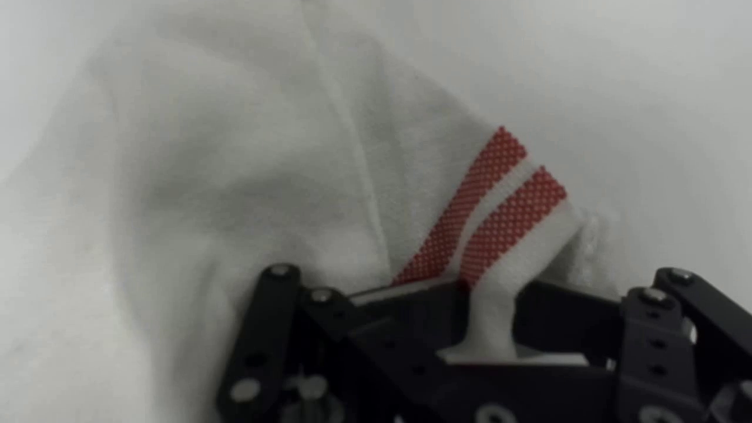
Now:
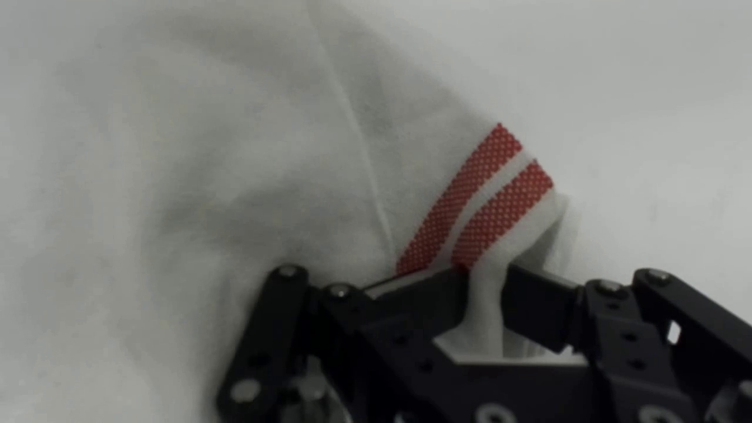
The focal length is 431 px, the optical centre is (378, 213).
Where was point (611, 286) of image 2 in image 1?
on the gripper
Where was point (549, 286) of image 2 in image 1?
moved
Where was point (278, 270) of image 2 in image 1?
moved
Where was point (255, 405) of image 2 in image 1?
on the gripper
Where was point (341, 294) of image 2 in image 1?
on the gripper
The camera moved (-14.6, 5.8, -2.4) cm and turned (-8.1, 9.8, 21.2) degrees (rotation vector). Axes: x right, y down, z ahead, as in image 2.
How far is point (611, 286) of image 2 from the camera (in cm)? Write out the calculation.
Match in image 1: it moves with the camera, so can't triangulate
Depth by eye ≈ 11.8 cm
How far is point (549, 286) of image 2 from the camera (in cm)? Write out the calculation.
Match in image 1: it moved, so can't triangulate
Depth by eye ≈ 13.0 cm
